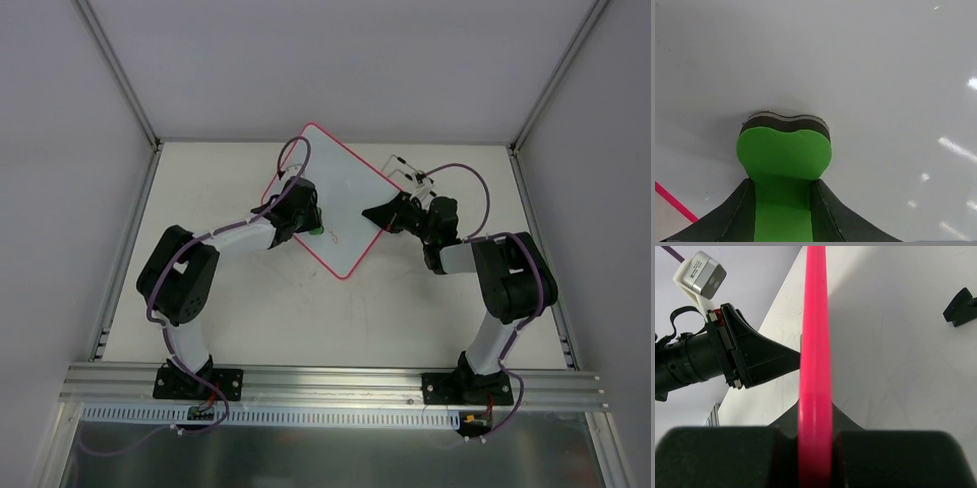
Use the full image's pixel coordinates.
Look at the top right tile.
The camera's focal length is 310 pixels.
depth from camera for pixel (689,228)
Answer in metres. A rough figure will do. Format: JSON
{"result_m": 0.08}
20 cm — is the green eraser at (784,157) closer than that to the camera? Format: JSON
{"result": true}
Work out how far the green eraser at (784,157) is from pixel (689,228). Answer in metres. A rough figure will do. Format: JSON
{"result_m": 0.05}
